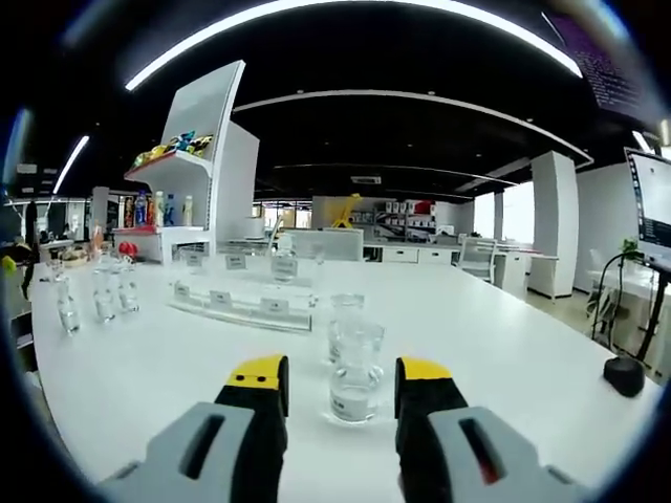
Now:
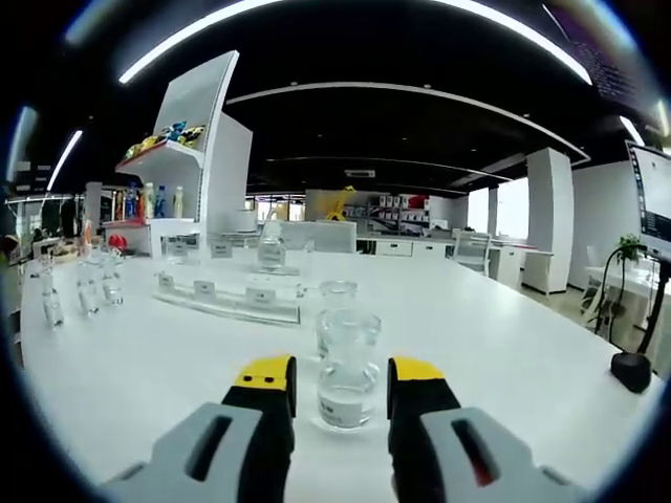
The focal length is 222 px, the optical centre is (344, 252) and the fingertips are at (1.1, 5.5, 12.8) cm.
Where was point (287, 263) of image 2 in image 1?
[299, 274]
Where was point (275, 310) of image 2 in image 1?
[288, 319]
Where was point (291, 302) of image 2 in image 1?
[304, 311]
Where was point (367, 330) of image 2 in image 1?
[372, 338]
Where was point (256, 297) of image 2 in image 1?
[270, 306]
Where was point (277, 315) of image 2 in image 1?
[290, 323]
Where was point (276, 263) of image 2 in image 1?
[288, 275]
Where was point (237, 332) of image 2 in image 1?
[253, 340]
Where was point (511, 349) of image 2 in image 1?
[509, 354]
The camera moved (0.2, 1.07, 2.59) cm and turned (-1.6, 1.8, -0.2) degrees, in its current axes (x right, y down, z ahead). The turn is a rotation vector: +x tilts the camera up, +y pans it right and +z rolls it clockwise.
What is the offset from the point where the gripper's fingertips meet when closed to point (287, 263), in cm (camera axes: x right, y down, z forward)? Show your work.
Match in image 1: (299, 274)
Lens distortion: small
Corrected for the turn = (299, 274) rotated by (1.6, -1.8, 0.2) degrees = (292, 268)
Disparity in x = 292 − 287 = 5 px, too small to triangulate
Depth ≈ 35.7 cm
Right of the camera ≈ -9.4 cm
Down from the camera ≈ 1.9 cm
Offset = (right, down, depth) − fingertips = (-9.4, 1.9, 35.7) − (1.1, 5.5, 12.8) = (-10.5, -3.6, 22.9) cm
Between the fingers? no
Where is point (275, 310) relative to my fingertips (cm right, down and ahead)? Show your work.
Match in image 1: (288, 319)
Lens distortion: small
Corrected for the turn = (288, 319) rotated by (1.6, -1.8, 0.2) degrees = (281, 313)
Disparity in x = 281 − 275 = 6 px, too small to triangulate
Depth ≈ 31.5 cm
Right of the camera ≈ -10.5 cm
Down from the camera ≈ 8.9 cm
Offset = (right, down, depth) − fingertips = (-10.5, 8.9, 31.5) − (1.1, 5.5, 12.8) = (-11.6, 3.4, 18.7) cm
Between the fingers? no
